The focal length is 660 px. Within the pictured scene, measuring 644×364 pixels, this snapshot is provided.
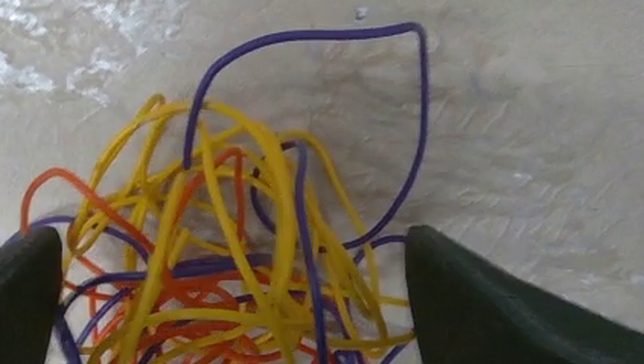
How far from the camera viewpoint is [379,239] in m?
0.179

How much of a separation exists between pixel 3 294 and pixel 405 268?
0.068 metres

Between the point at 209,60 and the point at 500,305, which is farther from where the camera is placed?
the point at 209,60

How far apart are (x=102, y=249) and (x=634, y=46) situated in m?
0.147

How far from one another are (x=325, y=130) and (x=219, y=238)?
0.042 metres

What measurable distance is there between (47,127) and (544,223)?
13.5 centimetres

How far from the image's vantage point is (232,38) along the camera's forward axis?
168 mm

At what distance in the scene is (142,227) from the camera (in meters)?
0.175

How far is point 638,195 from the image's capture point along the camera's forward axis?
180mm

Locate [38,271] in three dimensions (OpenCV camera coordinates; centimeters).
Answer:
(-5.0, 1.6, 11.2)

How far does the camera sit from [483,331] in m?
0.094

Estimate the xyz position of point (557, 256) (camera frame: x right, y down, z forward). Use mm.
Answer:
(62, 20, 184)

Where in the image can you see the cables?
(236, 297)

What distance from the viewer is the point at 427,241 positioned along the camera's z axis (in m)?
0.131

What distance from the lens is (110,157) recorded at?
0.172 metres

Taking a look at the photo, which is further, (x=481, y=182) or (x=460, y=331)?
(x=481, y=182)

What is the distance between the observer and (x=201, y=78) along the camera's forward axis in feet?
0.558
